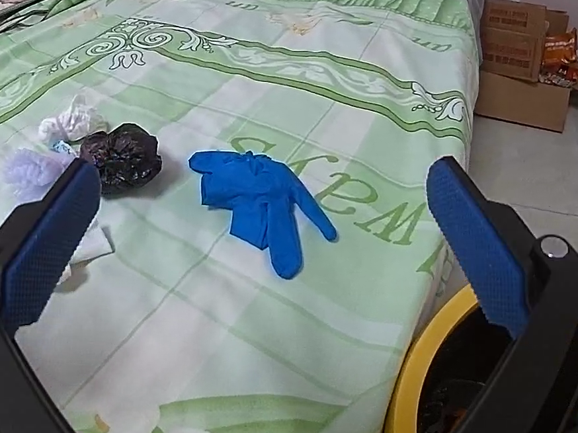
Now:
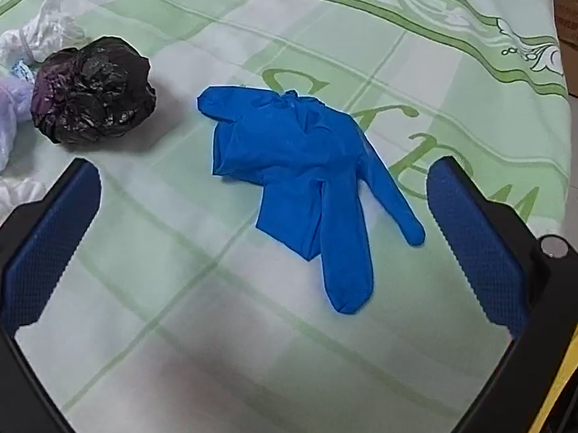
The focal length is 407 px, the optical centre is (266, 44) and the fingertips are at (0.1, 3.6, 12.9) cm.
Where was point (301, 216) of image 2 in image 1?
[255, 224]
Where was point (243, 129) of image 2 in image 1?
[217, 176]
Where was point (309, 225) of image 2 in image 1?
[261, 229]
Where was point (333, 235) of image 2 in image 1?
[275, 234]
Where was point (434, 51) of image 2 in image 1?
[355, 115]
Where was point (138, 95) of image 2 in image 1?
[151, 160]
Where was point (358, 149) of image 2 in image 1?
[289, 183]
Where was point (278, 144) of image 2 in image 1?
[239, 183]
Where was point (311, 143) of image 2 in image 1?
[258, 181]
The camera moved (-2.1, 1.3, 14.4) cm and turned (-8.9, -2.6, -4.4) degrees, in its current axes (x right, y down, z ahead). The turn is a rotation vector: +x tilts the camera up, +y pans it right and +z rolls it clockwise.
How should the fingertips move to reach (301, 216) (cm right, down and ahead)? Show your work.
Same point in image 1: (255, 224)
Lens distortion: too large to triangulate
Depth ~ 18.7 cm
Right of the camera ~ 1.7 cm
Down from the camera ~ 8.5 cm
Offset = (right, down, depth) - fingertips = (1.7, 8.5, 18.7) - (0.1, 3.6, 12.9) = (1.6, 4.9, 5.8) cm
If I closed now, would that point be between the fingertips? no
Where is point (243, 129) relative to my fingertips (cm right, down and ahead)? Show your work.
Same point in image 1: (217, 176)
Lens distortion: too large to triangulate
Depth ~ 21.5 cm
Right of the camera = (x - centre x) * depth / focal length = (243 - 266) * 21.5 / 407 = -1.2 cm
Down from the camera = (y - centre y) * depth / focal length = (129 - 44) * 21.5 / 407 = 4.5 cm
Offset = (right, down, depth) - fingertips = (-1.2, 4.5, 21.5) - (0.1, 3.6, 12.9) = (-1.3, 0.9, 8.6) cm
If I closed now, would that point be between the fingertips? no
